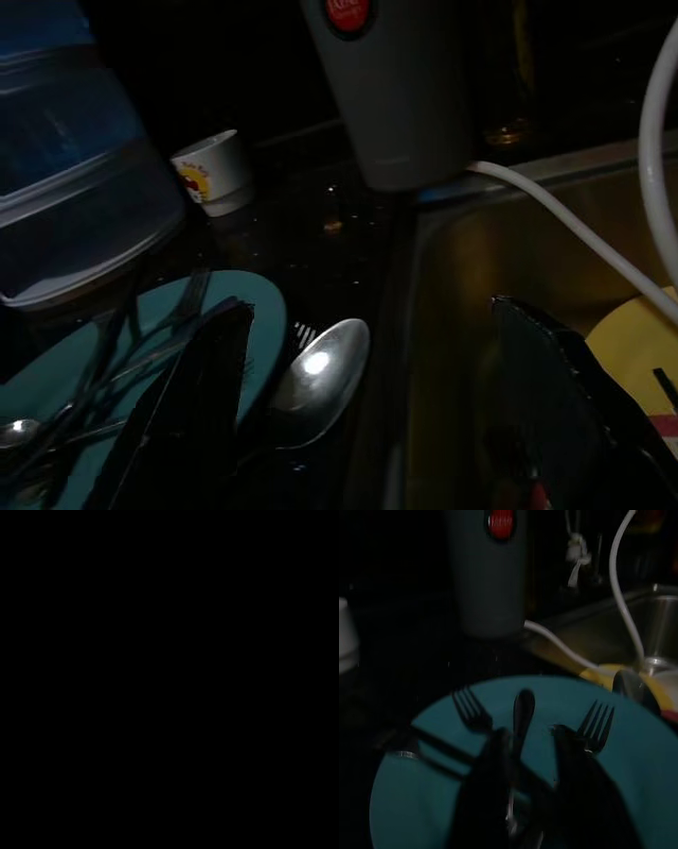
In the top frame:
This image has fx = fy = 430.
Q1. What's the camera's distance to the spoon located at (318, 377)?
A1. 18.8 centimetres.

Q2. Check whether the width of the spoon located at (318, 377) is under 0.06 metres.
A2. Yes.

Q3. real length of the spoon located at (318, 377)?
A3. 6.3 centimetres.

